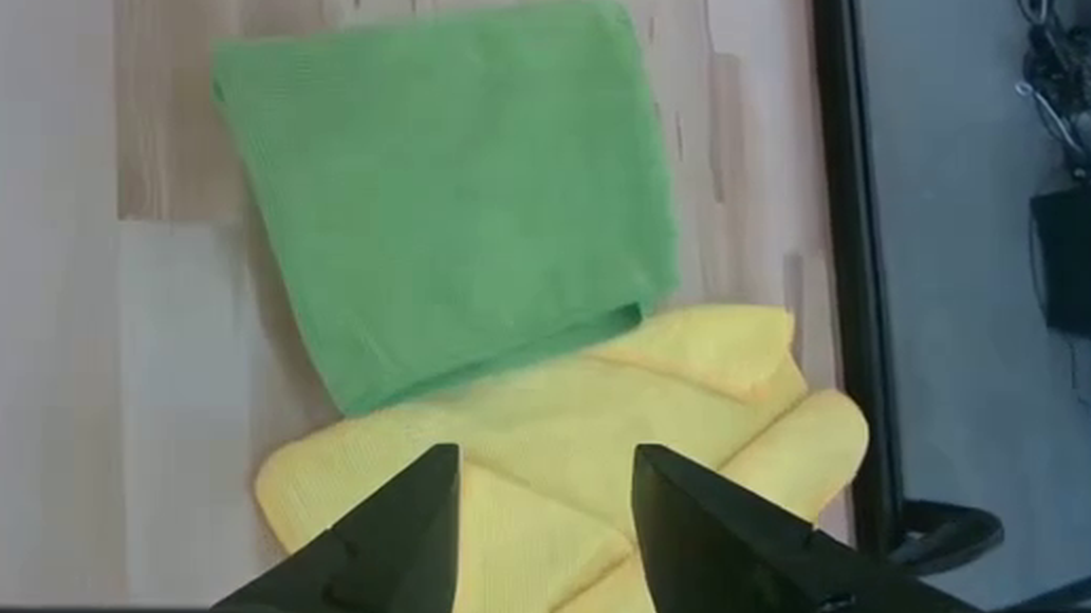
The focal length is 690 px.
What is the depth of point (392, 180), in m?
0.294
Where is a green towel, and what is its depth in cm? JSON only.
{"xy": [449, 142], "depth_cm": 30.7}
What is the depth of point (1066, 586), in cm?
213.9
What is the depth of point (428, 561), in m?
0.076
